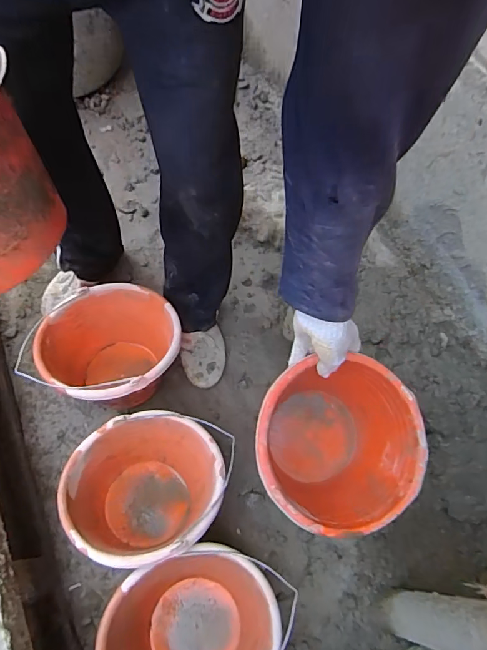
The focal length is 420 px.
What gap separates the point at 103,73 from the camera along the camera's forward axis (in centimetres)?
121.3

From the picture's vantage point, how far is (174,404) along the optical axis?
87.2 centimetres

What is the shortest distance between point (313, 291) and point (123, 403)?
49.9cm

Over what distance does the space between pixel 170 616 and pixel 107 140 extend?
3.961 ft

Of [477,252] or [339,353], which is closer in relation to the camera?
[339,353]

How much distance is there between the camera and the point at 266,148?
3.936ft

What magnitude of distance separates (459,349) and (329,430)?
16.84 inches

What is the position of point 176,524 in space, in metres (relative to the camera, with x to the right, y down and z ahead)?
(-0.125, 0.375, 0.755)

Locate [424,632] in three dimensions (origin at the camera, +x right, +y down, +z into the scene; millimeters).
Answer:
(254, 433, 553)

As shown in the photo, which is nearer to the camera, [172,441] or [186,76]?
[186,76]

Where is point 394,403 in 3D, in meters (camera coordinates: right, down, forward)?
(0.223, 0.117, 0.607)

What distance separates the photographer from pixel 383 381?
0.612m

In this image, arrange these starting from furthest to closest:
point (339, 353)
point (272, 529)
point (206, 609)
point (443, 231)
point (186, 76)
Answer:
point (443, 231) > point (272, 529) > point (206, 609) > point (339, 353) > point (186, 76)

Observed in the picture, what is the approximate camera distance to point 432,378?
2.947 ft

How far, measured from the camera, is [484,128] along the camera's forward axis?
75.6 centimetres

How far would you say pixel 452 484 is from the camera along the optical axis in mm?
792

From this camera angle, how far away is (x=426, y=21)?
227mm

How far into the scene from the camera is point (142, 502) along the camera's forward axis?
2.510ft

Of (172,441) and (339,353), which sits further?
(172,441)

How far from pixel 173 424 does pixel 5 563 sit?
30.1 cm

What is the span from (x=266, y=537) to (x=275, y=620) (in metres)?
0.186

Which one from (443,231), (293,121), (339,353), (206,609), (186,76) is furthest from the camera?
(443,231)

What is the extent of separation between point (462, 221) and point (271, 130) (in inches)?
24.69
